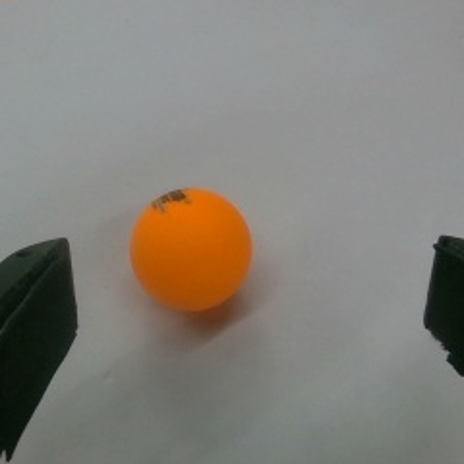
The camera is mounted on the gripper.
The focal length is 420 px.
how wide would u say the orange ball at (x=190, y=246) is
(Unit: m) Digits only.
Answer: 0.038
